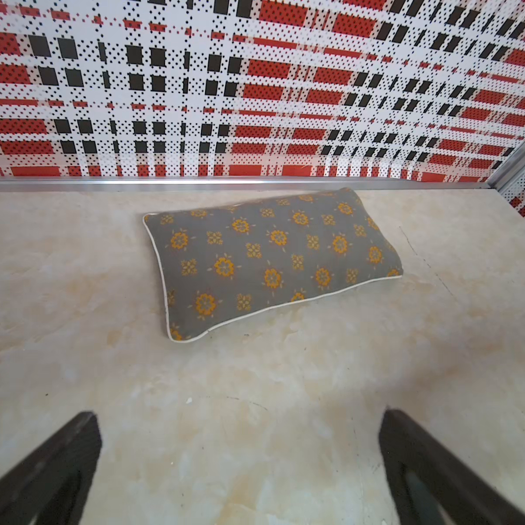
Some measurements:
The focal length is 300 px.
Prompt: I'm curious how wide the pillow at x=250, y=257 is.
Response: 152 millimeters

